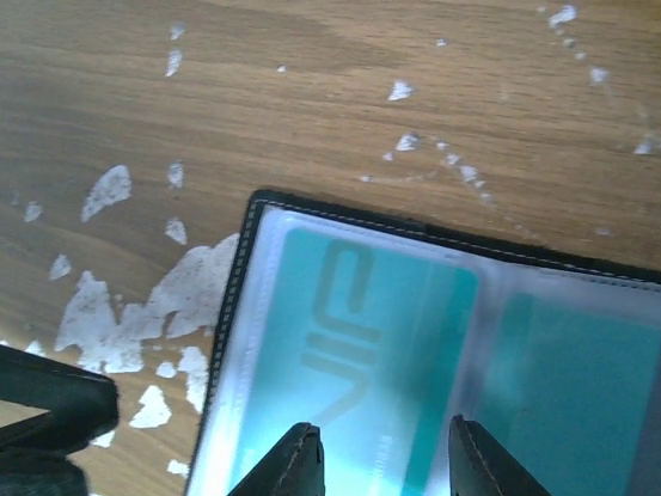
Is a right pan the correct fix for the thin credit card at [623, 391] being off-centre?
yes
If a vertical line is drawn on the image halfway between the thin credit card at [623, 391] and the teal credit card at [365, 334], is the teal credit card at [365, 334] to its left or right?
left
